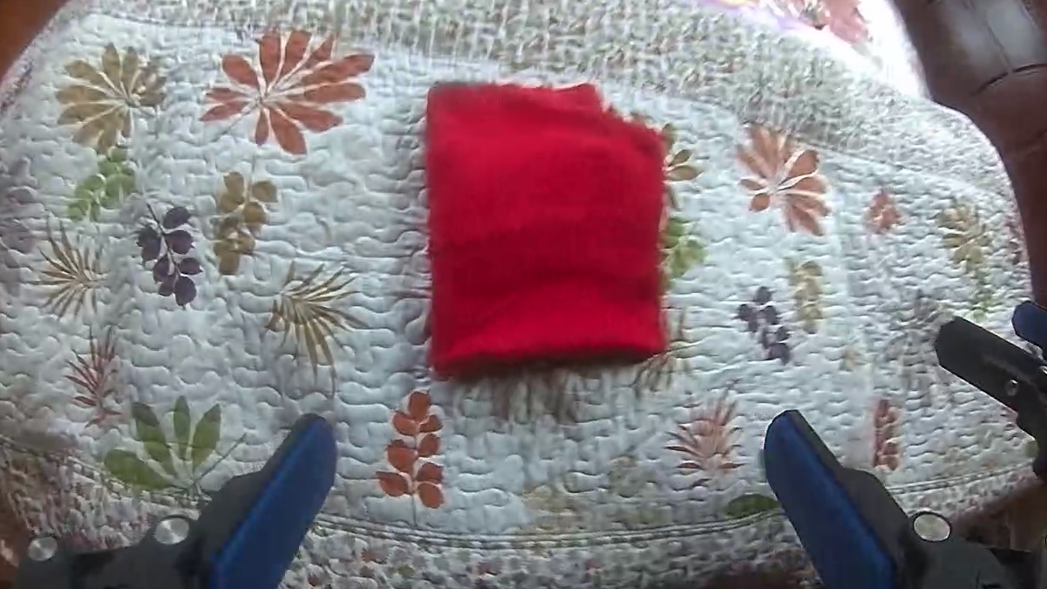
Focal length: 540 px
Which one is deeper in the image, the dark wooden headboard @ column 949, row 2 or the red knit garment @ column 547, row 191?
dark wooden headboard
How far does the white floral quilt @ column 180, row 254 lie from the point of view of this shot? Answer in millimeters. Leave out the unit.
397
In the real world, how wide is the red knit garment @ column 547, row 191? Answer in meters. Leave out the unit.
0.221
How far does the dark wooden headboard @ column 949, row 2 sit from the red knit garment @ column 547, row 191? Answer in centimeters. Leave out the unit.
149.6
